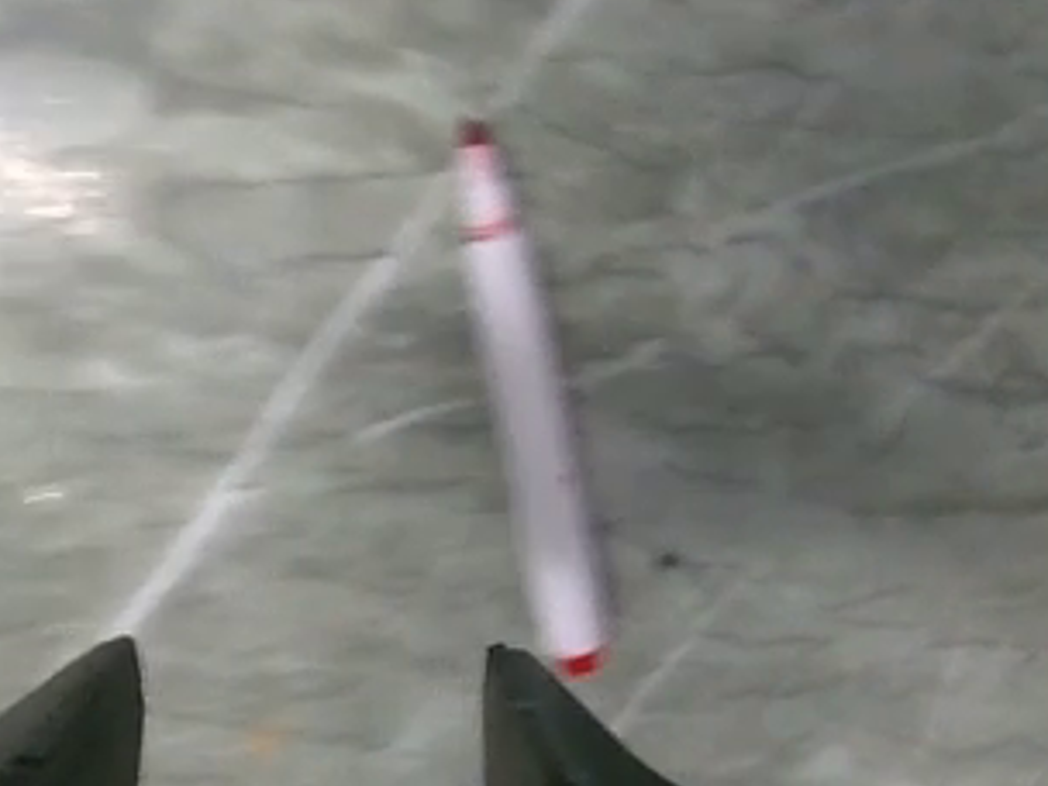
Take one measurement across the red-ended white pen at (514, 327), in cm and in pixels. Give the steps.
Actual size ≈ 8.5 cm
Edge pixels: (472, 118), (583, 672)
Size in the image = √((583 − 472)² + (672 − 118)²) = 565 px
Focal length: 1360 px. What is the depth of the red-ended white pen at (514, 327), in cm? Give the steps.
Distance = focal length × actual size ÷ size in the image = 1360 × 8.5 ÷ 565 = 20.5 cm
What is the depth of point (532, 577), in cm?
21.2
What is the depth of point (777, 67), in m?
0.177
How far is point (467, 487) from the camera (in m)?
0.206
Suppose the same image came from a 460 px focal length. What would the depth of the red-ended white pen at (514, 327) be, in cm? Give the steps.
Distance = focal length × actual size ÷ size in the image = 460 × 8.5 ÷ 565 = 6.9 cm
